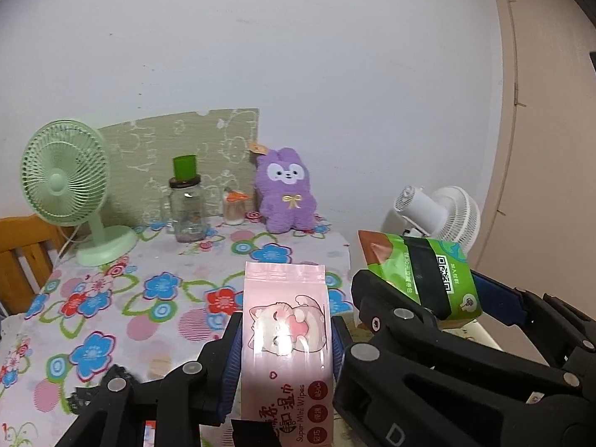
[INFO] the purple plush rabbit grasp width: 11.8 cm
[INFO] distance from camera to the green cap: 47.3 cm
[INFO] proximity winner the purple plush rabbit vs the pink-printed tissue packet: The pink-printed tissue packet
[INFO] est. distance the purple plush rabbit at (288, 206) to the pink-printed tissue packet at (286, 355): 49.5 cm
